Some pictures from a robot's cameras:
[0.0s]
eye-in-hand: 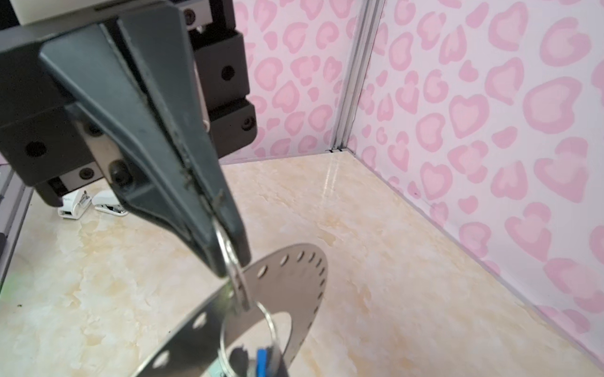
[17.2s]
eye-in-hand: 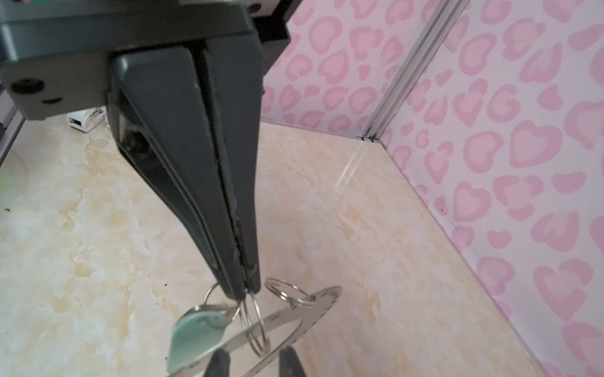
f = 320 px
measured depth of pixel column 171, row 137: 8.4 centimetres
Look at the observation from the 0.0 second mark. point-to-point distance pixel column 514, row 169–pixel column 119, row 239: 63.8 centimetres
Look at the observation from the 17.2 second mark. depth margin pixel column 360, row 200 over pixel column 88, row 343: 34.2 centimetres
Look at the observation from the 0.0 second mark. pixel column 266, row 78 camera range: 73.5 centimetres
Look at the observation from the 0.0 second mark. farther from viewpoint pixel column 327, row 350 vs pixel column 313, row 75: pixel column 313, row 75
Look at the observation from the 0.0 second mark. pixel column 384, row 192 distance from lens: 72.1 centimetres
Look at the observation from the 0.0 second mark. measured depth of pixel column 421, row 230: 63.6 centimetres
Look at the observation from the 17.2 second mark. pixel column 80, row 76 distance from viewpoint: 7.7 centimetres
